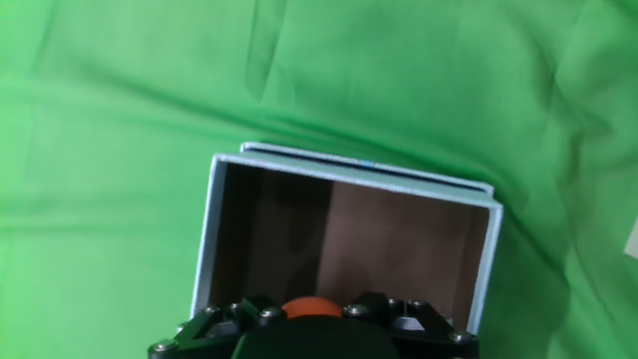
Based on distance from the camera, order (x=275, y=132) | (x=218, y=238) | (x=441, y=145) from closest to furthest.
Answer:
(x=218, y=238) → (x=441, y=145) → (x=275, y=132)

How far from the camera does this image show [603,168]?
10.57 inches

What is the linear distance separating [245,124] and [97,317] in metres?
0.18

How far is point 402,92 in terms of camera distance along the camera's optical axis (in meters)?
0.29

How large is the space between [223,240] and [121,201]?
0.356 ft

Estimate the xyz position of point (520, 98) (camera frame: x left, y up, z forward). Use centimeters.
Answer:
(-12.2, 4.7, 27.6)

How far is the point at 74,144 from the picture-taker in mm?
338

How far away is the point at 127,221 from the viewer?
0.33m

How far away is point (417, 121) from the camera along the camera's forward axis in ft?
0.95

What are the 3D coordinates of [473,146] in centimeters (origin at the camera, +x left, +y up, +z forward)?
(-9.5, 1.8, 28.3)

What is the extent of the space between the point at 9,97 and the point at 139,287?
0.18m

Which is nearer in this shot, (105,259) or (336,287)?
(336,287)

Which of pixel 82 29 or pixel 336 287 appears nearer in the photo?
pixel 336 287

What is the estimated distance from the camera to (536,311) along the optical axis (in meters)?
0.28

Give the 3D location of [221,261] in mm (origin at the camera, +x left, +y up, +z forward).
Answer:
(60, -52, 272)

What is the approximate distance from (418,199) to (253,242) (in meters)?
0.12

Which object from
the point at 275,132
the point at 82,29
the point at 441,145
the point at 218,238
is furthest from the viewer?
the point at 82,29

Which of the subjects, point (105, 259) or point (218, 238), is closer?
point (218, 238)

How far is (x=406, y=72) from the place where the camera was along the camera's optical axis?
0.29 m

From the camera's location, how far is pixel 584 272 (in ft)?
0.89

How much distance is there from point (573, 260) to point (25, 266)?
0.39 metres

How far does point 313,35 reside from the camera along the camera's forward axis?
0.30m
